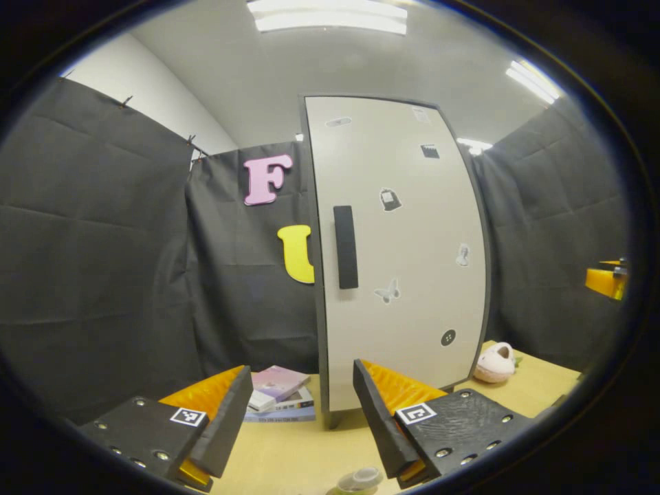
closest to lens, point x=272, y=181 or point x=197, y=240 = point x=197, y=240
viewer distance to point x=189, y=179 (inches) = 40
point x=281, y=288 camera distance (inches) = 37
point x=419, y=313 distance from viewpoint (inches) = 15
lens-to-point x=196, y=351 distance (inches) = 30
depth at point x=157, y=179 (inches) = 31
